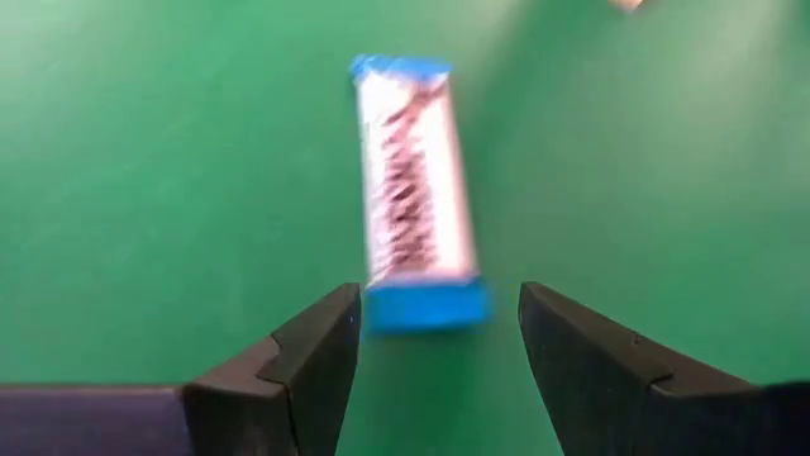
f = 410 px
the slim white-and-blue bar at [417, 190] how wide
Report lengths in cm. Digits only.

3.5

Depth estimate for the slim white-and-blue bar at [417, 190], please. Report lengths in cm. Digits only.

13.1

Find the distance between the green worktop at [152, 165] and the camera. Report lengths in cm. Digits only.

12.1

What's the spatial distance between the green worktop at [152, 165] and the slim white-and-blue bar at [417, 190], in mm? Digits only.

80

